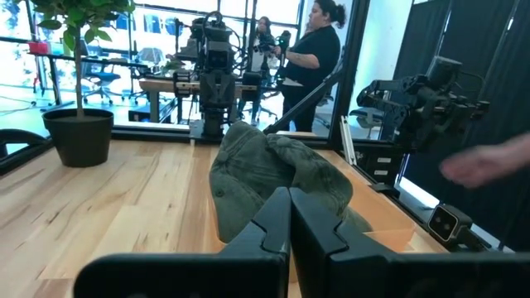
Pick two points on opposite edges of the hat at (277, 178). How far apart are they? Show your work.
True size ≈ 16.2 cm
Edge pixels: (210, 183), (342, 174)
Size in pixels = √((342 - 210)² + (183 - 174)²) = 132 px
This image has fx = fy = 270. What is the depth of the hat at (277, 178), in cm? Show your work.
Distance from the camera = focal length · true size / size in pixels = 270 · 16.2 / 132 = 33.1 cm
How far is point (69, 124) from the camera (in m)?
0.490
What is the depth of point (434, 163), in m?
2.292
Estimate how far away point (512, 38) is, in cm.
167.3
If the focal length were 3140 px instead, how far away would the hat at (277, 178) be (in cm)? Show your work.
Distance from the camera = focal length · true size / size in pixels = 3140 · 16.2 / 132 = 385.4 cm
